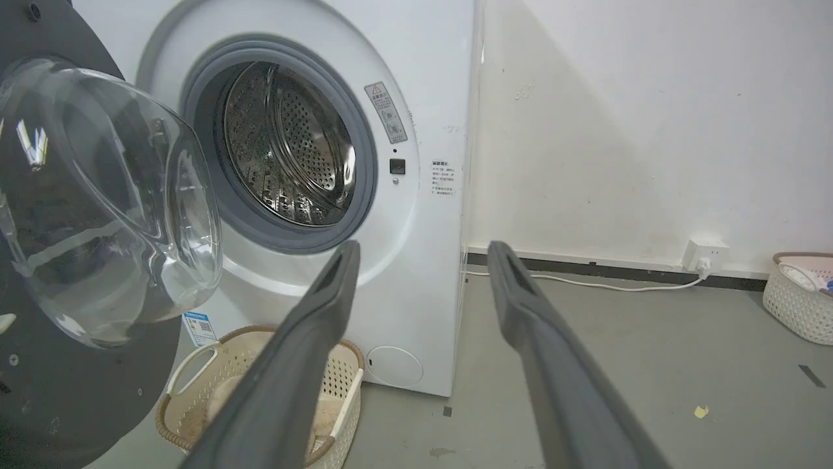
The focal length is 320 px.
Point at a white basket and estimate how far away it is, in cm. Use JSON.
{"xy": [180, 411], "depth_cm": 50.4}
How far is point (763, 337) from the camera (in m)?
0.759
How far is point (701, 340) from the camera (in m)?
0.764
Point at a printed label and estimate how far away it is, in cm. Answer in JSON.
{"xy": [377, 92], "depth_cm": 41.7}
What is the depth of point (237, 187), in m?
0.604
